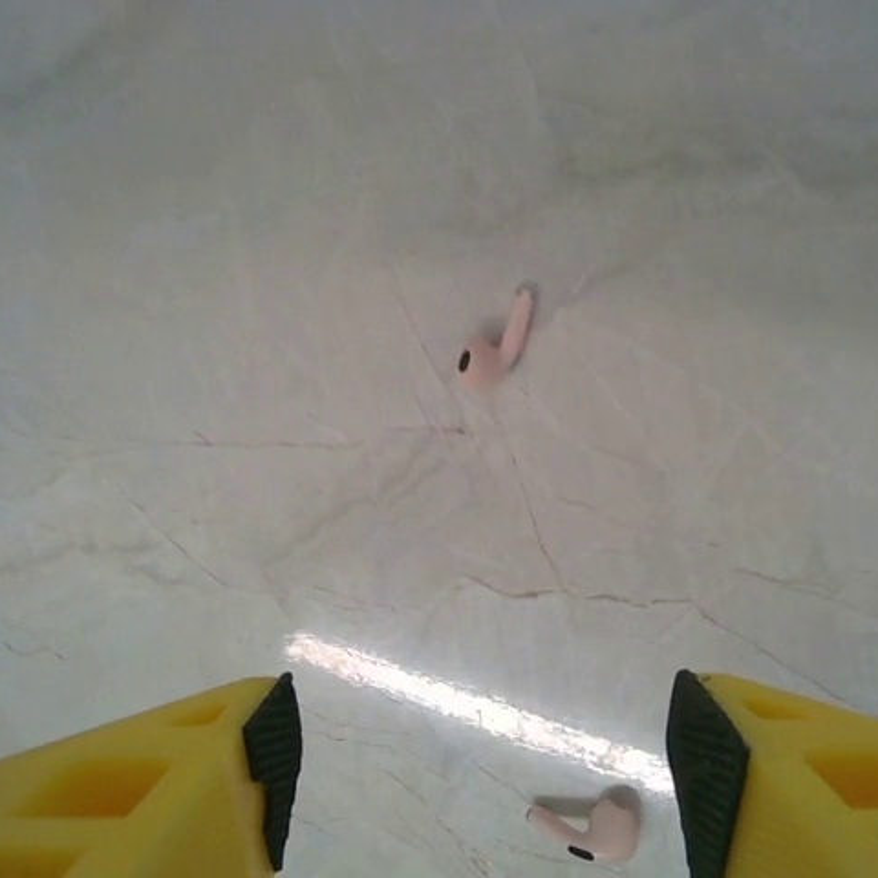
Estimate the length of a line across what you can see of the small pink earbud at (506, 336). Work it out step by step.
Real size ≈ 3.1 cm
Endpoints: (464, 384), (534, 306)
Size in the image = √((534 - 464)² + (384 - 306)²) = 105 px
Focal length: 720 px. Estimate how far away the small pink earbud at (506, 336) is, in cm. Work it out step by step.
Distance from the camera = focal length · real size / size in the image = 720 · 3.1 / 105 = 21.3 cm
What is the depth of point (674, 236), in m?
0.198
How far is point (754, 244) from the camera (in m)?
0.191
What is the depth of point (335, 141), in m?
0.231
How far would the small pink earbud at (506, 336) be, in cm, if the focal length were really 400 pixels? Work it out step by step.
Distance from the camera = focal length · real size / size in the image = 400 · 3.1 / 105 = 11.8 cm
